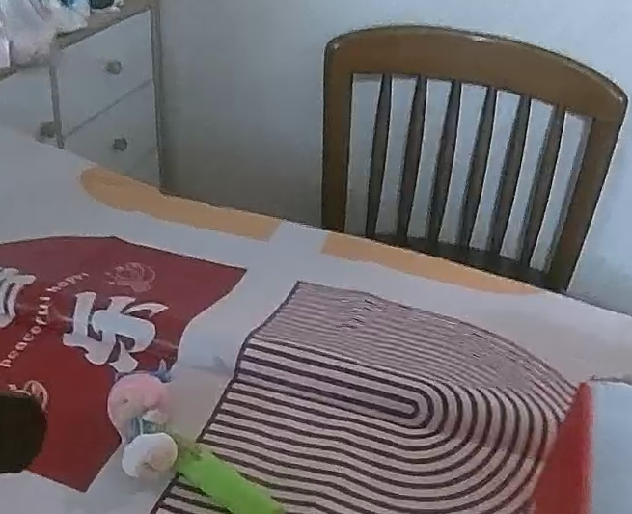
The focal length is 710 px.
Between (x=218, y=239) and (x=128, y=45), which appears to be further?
(x=128, y=45)

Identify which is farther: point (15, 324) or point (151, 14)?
point (151, 14)

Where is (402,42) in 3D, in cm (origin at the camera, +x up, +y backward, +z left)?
(32.5, -104.7, -13.3)

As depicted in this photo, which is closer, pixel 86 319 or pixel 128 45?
pixel 86 319

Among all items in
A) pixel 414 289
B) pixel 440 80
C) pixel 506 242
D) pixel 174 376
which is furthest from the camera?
pixel 506 242

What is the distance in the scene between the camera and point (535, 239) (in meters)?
1.17

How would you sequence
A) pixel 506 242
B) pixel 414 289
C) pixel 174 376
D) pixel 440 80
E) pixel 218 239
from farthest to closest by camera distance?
pixel 506 242 → pixel 440 80 → pixel 218 239 → pixel 414 289 → pixel 174 376

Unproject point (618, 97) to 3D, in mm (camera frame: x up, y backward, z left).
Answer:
(249, -983, -444)

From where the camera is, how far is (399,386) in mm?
395

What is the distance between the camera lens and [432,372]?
1.353 ft

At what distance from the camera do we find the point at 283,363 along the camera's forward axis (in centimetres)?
40.8

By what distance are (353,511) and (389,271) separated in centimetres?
22.1

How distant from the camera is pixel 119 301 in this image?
44.3cm

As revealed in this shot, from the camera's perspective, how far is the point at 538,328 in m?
0.48

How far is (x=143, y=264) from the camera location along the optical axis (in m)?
0.51

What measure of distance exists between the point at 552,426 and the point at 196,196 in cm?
108.1

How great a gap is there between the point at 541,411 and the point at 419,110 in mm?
808

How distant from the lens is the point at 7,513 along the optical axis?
1.047ft

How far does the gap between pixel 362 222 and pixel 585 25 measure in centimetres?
50.0

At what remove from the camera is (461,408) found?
15.17 inches

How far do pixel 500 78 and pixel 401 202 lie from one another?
0.27m

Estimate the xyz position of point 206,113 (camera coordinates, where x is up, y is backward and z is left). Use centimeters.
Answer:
(26.4, -128.0, 19.2)

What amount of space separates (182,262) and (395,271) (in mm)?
154
